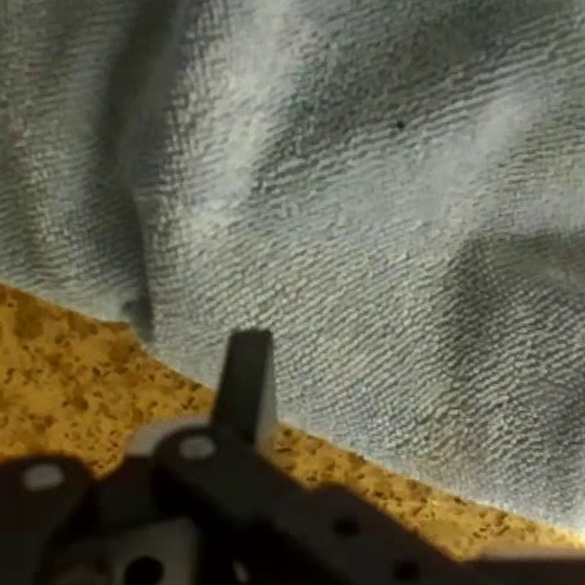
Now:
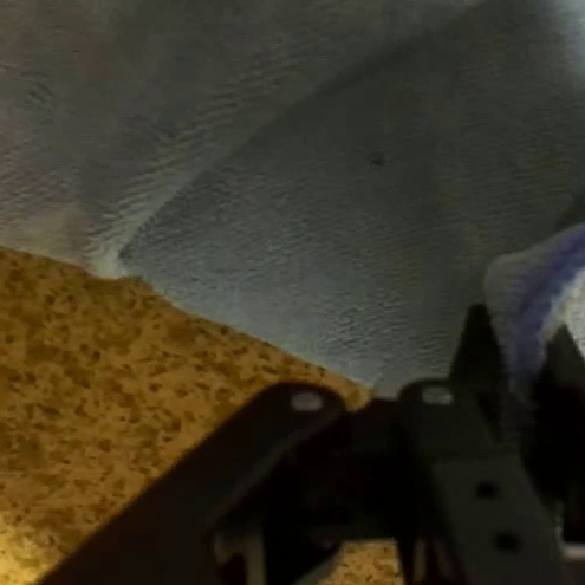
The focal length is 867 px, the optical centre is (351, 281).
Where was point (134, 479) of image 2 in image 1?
out of view
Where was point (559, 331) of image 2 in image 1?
moved
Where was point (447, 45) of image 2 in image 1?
out of view
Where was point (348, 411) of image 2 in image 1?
on the gripper
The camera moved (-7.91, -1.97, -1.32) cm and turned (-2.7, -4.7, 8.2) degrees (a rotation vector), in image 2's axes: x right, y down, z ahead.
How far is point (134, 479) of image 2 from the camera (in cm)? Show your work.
Match in image 1: out of view, so can't triangulate
Estimated depth: about 28.7 cm
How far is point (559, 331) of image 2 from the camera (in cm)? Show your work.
Match in image 1: it moved, so can't triangulate
Estimated depth: about 15.1 cm
